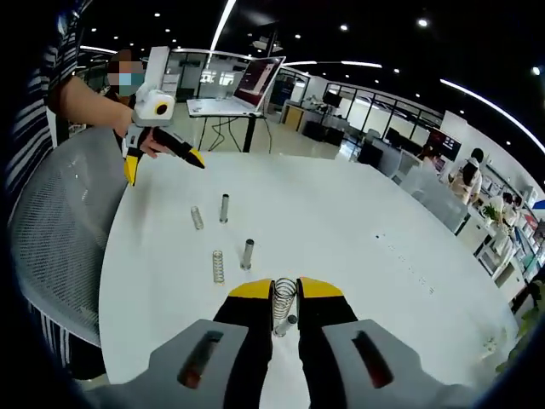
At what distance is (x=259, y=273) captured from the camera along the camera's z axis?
0.26 meters

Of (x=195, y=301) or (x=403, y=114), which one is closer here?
(x=195, y=301)

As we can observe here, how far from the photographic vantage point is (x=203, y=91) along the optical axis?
421.5 cm

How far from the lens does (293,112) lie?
4.88 m

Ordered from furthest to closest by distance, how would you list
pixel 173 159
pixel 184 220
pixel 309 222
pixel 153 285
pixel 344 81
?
pixel 344 81 → pixel 173 159 → pixel 309 222 → pixel 184 220 → pixel 153 285

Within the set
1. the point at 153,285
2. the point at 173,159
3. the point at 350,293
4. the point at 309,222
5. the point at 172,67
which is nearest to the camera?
the point at 153,285

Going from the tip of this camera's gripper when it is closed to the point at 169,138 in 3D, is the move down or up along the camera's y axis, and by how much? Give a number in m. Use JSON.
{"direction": "up", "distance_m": 0.184}

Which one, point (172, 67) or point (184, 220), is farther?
point (172, 67)

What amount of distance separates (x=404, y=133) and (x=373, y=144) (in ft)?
4.32

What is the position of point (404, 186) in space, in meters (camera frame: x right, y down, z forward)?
(0.731, -0.094, 0.873)

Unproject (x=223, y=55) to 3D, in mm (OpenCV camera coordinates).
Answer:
(-1640, -4321, 3836)

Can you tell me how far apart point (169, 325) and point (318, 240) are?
303 millimetres

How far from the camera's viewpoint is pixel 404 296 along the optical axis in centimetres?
26.4

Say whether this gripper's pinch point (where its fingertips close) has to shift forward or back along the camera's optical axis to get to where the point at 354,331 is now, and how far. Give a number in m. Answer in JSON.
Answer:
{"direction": "back", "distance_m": 0.076}

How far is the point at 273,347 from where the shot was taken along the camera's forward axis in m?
0.17

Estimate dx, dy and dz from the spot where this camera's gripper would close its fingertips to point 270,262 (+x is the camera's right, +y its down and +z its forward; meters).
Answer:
(-0.018, 0.036, 0.158)

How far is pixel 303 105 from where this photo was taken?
5.22 meters

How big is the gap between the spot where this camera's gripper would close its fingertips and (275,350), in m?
0.12

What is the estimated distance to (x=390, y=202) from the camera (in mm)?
640

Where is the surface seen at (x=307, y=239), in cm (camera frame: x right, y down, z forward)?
(5.7, 7.4, 35.1)

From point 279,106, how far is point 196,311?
6.16 metres

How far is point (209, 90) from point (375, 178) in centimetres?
528.6

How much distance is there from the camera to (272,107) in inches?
211.26

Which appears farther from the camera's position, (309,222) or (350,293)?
(309,222)

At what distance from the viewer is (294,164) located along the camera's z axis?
682 mm

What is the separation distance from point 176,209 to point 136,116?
200mm

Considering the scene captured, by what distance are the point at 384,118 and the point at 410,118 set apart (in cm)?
89.8
